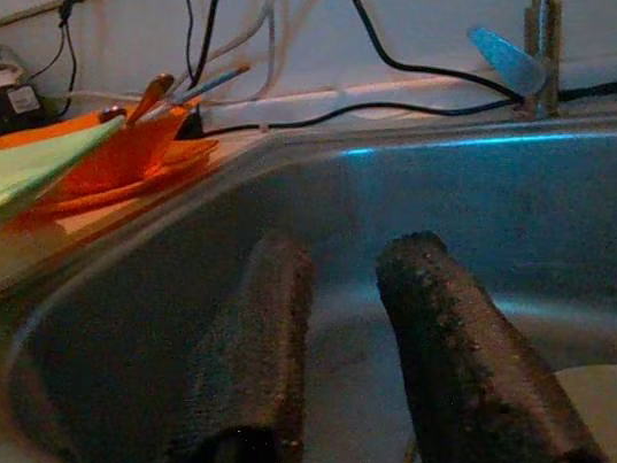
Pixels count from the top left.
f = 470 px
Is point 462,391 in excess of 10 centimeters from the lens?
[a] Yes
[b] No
[b]
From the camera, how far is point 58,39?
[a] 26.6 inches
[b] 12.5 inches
[a]
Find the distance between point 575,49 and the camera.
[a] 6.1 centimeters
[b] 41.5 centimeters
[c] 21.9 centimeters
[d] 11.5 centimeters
[b]
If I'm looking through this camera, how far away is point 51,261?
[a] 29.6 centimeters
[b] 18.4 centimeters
[a]
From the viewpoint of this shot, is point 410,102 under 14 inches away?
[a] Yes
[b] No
[b]
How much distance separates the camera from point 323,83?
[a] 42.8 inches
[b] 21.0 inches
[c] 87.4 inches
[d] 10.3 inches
[b]
